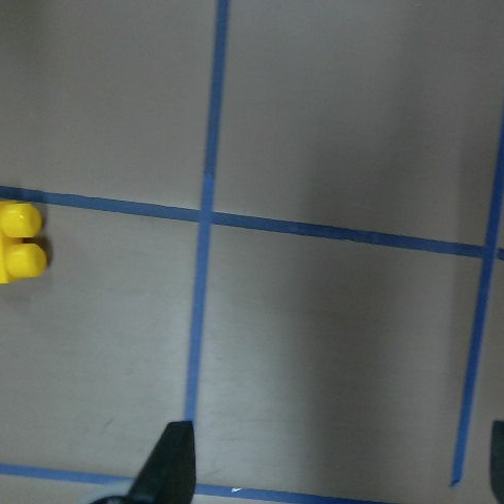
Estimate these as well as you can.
How far should the fingers shift up or down, in the wrist frame, to be in line with the yellow block (metres)? Leave out the unit. Positive means down.
-0.030
How much left-right adjustment before the fingers are lined up with the yellow block (metres)? Leave out the unit. Use signs: + is left.
0.245
How far away from the viewer does the yellow block sit (metres)? Leave out the unit.
0.365
